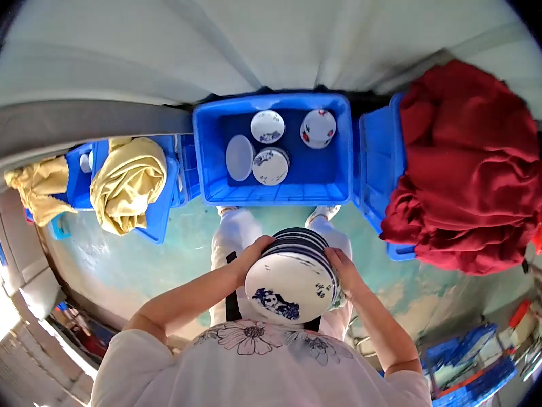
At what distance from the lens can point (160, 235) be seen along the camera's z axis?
2.822 ft

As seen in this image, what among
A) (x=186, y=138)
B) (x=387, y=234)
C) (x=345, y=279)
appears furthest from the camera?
(x=186, y=138)

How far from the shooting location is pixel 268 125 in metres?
0.90

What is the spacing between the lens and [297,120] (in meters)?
0.94

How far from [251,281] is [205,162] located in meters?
0.64

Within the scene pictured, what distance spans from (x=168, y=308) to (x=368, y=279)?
4.118ft

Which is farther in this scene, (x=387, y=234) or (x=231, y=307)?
(x=387, y=234)

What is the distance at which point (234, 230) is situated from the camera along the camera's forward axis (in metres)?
0.87

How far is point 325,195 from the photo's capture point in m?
0.87

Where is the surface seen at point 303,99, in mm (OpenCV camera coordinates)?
(144, -450, 813)

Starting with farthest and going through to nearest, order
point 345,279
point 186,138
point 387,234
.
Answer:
point 186,138 > point 387,234 > point 345,279

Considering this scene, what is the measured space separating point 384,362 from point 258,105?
0.97m

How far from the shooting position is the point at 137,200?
749 millimetres

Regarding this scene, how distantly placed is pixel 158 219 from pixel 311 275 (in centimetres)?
78.5

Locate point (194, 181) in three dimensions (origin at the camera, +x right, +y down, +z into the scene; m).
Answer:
(-0.344, -0.103, 0.890)

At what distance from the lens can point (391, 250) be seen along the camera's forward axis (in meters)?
0.47

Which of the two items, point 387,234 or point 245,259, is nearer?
point 245,259

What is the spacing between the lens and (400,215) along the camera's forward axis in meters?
0.45

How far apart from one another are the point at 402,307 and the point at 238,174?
152.0 cm

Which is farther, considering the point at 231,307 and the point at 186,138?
the point at 186,138

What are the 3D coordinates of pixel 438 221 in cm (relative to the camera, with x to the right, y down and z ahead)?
(40.1, 3.8, 37.8)

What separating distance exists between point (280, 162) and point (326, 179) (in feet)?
0.85

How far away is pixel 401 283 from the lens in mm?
1159
